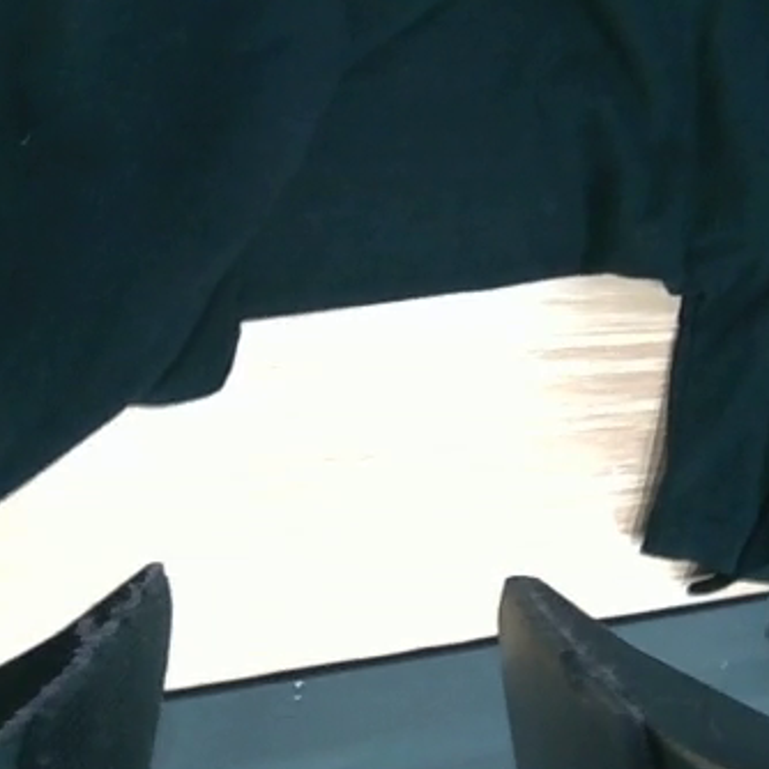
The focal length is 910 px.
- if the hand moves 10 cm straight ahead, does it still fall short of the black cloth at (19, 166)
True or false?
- false
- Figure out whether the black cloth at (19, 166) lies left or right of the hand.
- left
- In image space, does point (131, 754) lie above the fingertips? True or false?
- false
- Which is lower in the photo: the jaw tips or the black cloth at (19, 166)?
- the jaw tips
